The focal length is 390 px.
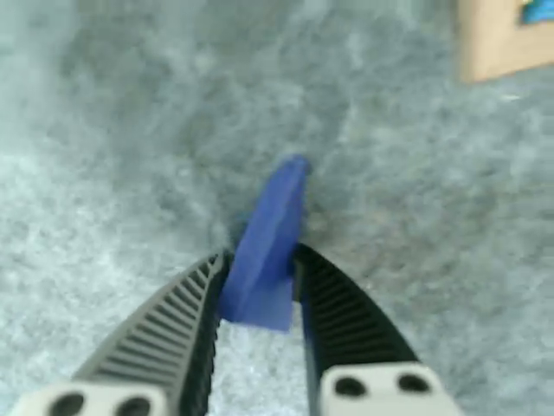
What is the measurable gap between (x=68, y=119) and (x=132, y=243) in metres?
0.037

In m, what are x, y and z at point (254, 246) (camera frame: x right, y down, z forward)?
(-0.003, 0.011, 0.099)

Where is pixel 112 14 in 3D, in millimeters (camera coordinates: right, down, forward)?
(-31, -38, 79)

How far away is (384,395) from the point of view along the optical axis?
0.069m

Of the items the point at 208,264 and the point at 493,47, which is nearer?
the point at 493,47

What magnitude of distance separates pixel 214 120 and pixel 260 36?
0.021 m

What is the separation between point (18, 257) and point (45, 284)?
0.036 ft

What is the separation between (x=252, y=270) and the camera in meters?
0.099

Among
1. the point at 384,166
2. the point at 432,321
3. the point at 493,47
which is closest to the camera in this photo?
the point at 493,47

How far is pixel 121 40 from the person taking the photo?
8.2 cm

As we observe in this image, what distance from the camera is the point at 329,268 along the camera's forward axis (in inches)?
4.29

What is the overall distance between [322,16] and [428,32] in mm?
23

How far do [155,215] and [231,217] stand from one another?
0.020m

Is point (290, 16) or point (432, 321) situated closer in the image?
point (290, 16)

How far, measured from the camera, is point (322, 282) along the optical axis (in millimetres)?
104

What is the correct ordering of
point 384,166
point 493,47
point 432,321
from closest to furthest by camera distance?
point 493,47 < point 384,166 < point 432,321

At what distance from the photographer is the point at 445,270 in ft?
0.399

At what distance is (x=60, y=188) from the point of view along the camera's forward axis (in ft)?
0.326

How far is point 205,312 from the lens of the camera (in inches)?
3.79

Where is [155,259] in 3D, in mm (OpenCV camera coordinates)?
(-32, 16, 113)

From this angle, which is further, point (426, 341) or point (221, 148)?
point (426, 341)

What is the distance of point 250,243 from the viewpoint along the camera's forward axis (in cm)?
10.0

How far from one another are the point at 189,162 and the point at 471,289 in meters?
0.097
